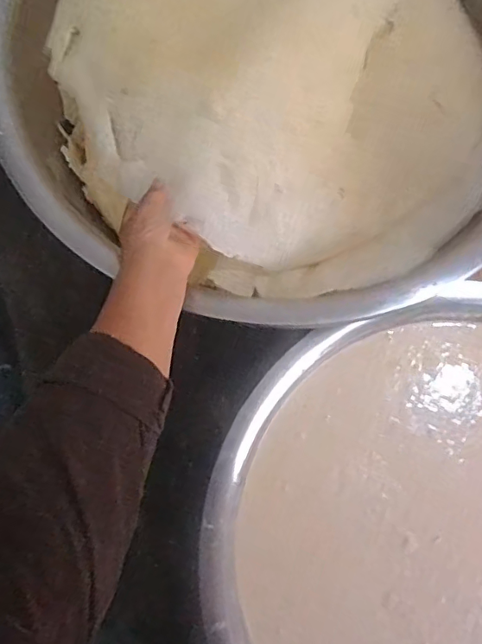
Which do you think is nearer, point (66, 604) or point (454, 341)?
point (66, 604)

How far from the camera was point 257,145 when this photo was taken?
1.799ft

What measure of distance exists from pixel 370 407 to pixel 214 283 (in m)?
0.228

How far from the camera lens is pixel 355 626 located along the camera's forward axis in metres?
0.548

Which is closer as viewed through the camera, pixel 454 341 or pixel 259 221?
pixel 259 221

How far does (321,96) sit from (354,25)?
0.390 ft

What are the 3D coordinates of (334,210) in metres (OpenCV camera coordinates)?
(0.111, -0.132, 0.599)

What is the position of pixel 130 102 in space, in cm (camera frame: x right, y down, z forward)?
(-11.3, -22.5, 52.7)

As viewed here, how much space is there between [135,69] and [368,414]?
447 millimetres

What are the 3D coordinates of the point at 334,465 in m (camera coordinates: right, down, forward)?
(0.107, 0.162, 0.580)

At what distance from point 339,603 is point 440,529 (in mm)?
135

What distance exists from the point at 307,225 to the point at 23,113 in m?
0.345

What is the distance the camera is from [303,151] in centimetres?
58.3

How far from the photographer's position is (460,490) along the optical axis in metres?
0.568

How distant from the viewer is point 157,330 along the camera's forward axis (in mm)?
401

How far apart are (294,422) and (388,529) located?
154 mm

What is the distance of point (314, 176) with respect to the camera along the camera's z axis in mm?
588

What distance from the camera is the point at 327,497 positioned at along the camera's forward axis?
1.883 feet

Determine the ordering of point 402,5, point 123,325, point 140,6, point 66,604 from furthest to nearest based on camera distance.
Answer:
1. point 402,5
2. point 140,6
3. point 123,325
4. point 66,604

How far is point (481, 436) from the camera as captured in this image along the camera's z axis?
57.9 cm

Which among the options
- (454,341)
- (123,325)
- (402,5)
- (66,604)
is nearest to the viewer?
(66,604)

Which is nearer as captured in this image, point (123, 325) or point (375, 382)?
point (123, 325)

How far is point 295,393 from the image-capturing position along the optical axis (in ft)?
1.944
